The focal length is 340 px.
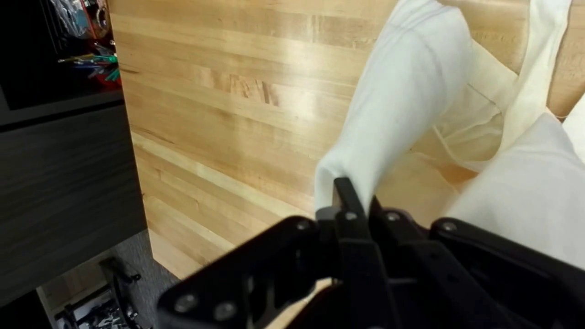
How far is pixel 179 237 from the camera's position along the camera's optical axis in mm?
682

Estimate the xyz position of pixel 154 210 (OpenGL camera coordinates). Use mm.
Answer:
(-293, -98, -712)

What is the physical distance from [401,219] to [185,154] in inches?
19.43

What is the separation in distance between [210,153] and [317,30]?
0.27 meters

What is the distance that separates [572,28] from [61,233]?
39.93 inches

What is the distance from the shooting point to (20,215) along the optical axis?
759 mm

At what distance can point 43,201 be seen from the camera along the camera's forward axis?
0.79m

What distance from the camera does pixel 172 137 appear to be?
1.863 feet

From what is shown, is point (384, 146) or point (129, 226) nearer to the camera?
point (384, 146)

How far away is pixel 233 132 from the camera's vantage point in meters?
0.47

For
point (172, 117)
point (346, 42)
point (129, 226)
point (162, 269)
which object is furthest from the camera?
point (162, 269)

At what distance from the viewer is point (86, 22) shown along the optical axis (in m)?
0.87

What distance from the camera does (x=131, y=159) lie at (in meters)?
0.96

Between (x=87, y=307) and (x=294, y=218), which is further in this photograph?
(x=87, y=307)

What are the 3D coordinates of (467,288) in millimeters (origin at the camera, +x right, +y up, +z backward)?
(43, -30, -82)

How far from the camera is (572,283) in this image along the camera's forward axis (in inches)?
3.62

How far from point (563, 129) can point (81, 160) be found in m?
0.95

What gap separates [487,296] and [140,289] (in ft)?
15.21

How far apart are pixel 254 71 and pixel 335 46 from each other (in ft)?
0.38

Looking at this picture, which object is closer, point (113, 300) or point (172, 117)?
point (172, 117)

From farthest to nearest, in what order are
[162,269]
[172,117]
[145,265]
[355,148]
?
[145,265] → [162,269] → [172,117] → [355,148]

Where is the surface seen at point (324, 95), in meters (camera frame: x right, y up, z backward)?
(0.035, 0.075, -0.362)

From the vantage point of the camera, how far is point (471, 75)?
26.3 cm
